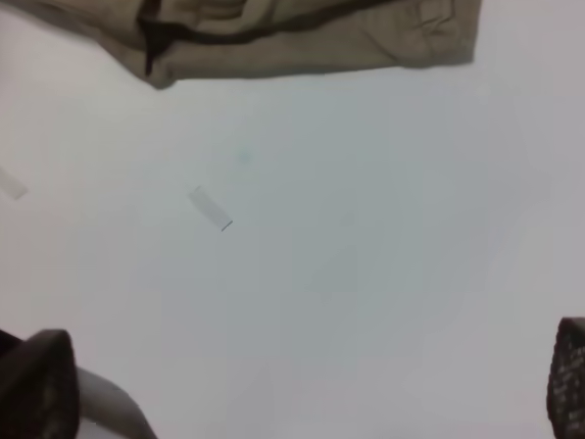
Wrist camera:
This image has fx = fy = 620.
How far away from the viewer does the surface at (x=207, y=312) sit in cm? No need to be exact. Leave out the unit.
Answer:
38
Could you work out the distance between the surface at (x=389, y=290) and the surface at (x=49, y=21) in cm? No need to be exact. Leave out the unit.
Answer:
27
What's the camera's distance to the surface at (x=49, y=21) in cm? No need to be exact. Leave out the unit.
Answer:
38
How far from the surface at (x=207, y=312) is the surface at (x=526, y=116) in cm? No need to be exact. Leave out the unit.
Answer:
23
